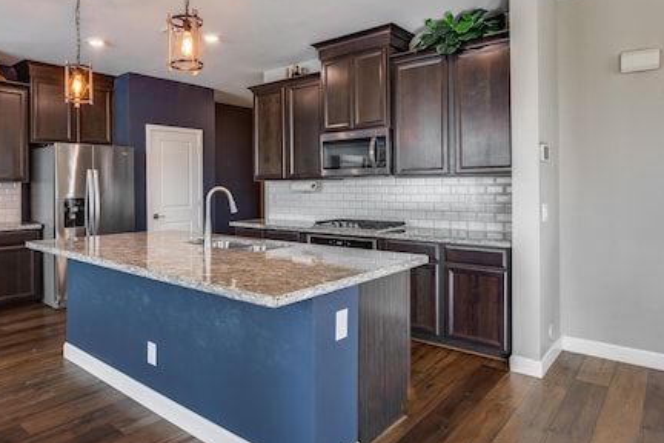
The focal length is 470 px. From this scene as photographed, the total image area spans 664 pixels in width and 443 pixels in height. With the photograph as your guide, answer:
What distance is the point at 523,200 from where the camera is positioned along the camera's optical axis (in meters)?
3.35

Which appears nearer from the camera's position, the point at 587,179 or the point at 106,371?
the point at 106,371

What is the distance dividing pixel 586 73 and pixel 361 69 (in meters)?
1.70

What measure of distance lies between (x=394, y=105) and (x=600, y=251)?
1.87 metres

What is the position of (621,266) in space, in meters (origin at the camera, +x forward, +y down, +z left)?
(3.60, 0.30, -1.99)

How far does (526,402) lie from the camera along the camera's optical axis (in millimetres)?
2959

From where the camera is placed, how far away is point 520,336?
3.41 m

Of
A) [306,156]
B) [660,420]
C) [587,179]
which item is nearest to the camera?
[660,420]

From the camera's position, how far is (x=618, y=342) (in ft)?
12.0

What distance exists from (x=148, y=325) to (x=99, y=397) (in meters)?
0.57

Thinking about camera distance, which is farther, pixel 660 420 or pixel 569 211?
pixel 569 211

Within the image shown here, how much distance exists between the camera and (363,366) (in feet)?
7.47

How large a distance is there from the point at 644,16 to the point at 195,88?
480 cm

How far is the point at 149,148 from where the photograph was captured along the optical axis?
558 centimetres

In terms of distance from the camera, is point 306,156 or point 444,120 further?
point 306,156

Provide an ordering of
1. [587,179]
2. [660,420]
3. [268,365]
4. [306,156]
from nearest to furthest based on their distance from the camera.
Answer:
[268,365] < [660,420] < [587,179] < [306,156]

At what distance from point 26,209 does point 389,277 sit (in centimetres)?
450

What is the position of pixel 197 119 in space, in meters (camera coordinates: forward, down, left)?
(6.15, -1.38, 1.82)

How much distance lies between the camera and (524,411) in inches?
112

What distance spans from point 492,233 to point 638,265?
98 centimetres

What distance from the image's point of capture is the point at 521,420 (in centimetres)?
274

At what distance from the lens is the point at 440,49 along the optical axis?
3.70m

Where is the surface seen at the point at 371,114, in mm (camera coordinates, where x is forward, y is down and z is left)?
(4182, -948, -330)
